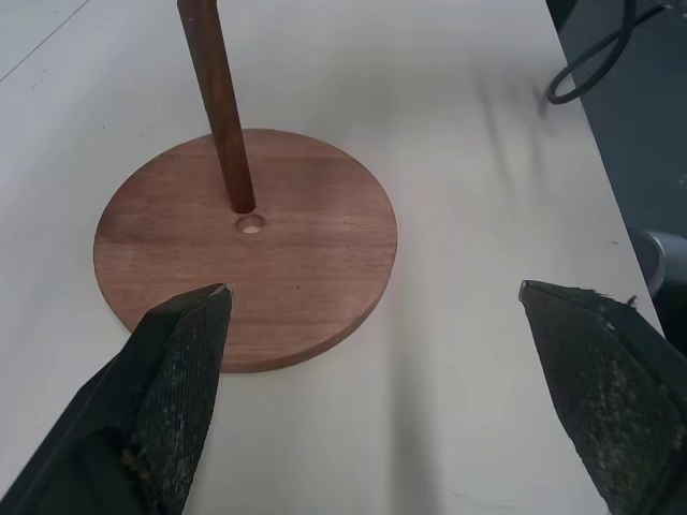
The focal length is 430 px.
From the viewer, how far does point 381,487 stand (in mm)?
150

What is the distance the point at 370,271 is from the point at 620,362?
0.422ft

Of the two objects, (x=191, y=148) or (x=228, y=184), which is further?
(x=191, y=148)

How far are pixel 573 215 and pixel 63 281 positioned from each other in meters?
0.260

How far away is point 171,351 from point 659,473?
0.076 m

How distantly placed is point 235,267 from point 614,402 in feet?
0.503

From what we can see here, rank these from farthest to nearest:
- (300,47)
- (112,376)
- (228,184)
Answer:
(300,47) → (228,184) → (112,376)

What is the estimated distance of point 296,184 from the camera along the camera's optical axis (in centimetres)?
22.0

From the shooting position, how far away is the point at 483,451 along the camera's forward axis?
15.9 cm

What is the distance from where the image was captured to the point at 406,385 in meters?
0.172

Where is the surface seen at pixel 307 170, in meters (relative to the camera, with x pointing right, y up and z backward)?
(-0.020, 0.048, -0.227)

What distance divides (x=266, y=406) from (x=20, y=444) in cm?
9.0

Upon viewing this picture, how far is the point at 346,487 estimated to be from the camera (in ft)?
0.490

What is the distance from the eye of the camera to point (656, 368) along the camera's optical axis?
0.062 meters

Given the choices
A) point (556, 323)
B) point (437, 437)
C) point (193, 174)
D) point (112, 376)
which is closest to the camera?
point (112, 376)

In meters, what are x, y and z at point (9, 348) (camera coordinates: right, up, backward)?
(-0.138, -0.037, -0.172)

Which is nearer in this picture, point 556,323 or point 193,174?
point 556,323

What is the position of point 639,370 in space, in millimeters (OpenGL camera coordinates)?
(44, -17, -63)

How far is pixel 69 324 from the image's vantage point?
179mm

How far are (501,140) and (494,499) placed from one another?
20.5cm

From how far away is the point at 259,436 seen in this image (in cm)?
15.7

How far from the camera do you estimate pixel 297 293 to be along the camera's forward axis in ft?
0.600

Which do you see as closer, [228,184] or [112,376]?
[112,376]
